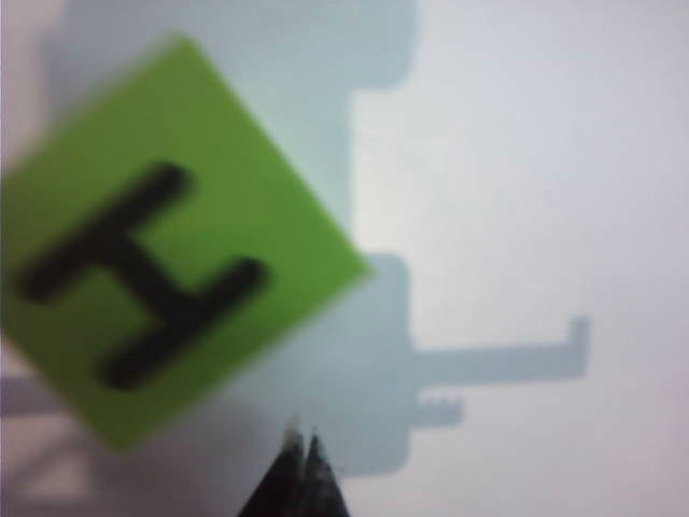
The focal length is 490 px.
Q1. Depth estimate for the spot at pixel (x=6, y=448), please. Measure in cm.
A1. 13.2 centimetres

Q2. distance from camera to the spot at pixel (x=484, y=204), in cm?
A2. 13.4 centimetres

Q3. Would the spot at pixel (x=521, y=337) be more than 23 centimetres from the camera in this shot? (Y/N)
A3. N

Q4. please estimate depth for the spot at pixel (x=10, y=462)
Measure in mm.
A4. 133 millimetres

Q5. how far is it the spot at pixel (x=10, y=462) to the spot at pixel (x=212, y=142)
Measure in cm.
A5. 11.6 centimetres

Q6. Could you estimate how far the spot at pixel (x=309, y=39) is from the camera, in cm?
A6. 12.4 centimetres

